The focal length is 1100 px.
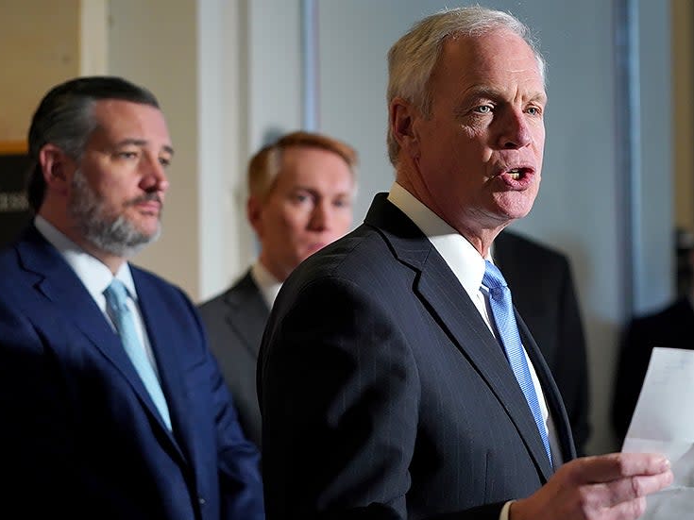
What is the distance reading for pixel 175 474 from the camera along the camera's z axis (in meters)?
2.20

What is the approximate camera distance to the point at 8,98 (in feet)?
10.4

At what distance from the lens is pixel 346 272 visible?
1.44m

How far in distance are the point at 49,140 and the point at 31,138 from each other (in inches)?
3.4

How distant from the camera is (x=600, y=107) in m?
4.50

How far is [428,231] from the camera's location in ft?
5.34

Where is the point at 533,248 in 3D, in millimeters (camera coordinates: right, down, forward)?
(682, -41, 3990)

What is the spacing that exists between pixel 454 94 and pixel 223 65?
218 centimetres

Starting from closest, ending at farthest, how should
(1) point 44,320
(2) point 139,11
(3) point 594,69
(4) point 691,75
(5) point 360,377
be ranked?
1. (5) point 360,377
2. (1) point 44,320
3. (2) point 139,11
4. (3) point 594,69
5. (4) point 691,75

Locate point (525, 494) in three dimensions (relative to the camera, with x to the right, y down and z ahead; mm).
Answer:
(242, 318, 1486)

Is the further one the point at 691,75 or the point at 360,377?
the point at 691,75

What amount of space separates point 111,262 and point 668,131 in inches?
130

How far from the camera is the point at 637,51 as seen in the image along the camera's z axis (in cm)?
479

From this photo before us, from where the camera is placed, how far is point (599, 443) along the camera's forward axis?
15.5ft

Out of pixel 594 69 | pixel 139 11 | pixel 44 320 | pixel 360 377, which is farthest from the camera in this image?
pixel 594 69

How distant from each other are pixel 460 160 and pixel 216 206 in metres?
2.11

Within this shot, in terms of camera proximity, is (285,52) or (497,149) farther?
(285,52)

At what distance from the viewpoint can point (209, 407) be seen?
2.45 m

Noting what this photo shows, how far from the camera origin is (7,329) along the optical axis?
7.00 feet

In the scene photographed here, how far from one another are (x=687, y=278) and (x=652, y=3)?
1604 millimetres

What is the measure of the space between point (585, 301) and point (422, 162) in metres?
3.32

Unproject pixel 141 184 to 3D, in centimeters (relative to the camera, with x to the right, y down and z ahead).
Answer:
(-45, -17, 244)
